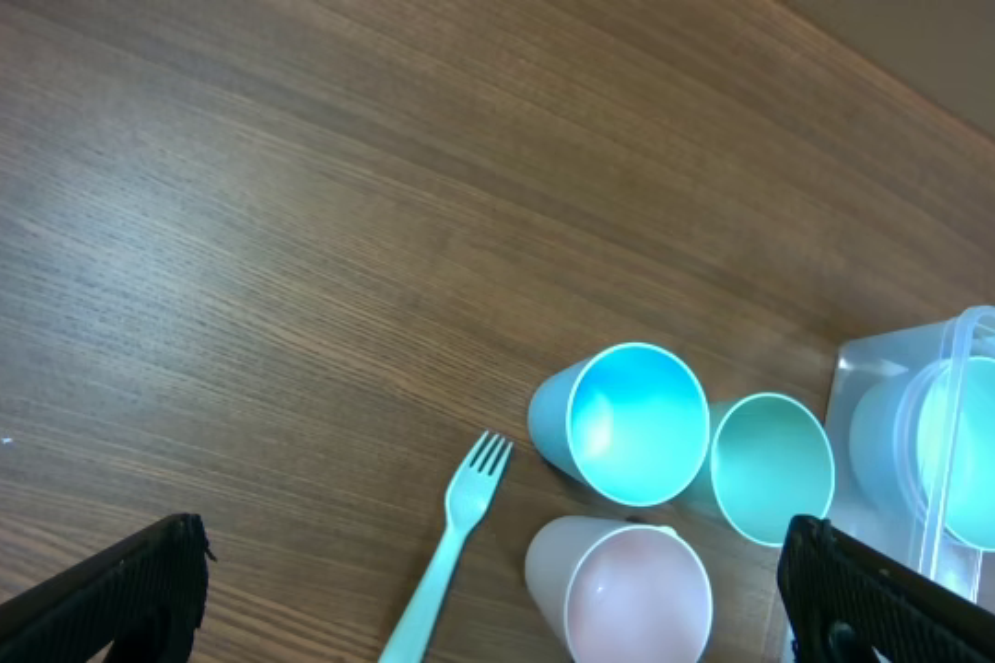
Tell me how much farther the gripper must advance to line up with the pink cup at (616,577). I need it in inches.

5.5 in.

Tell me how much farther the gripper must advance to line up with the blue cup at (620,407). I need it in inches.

8.9 in.

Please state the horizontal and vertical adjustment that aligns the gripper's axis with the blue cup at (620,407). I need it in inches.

2.8 in to the right; 4.8 in down.

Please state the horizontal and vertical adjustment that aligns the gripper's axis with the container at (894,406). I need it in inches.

9.4 in to the right; 4.9 in down.

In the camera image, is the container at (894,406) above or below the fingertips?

Above.

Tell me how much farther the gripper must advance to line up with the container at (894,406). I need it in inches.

9.1 in.

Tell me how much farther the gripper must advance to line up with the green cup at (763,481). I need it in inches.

7.6 in.

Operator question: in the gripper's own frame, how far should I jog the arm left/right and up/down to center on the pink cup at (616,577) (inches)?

2.3 in to the right; 6.5 in down.

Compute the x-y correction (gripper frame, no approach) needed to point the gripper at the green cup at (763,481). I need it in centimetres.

15.0 cm to the right; 15.0 cm down.

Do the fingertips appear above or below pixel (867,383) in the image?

Below.

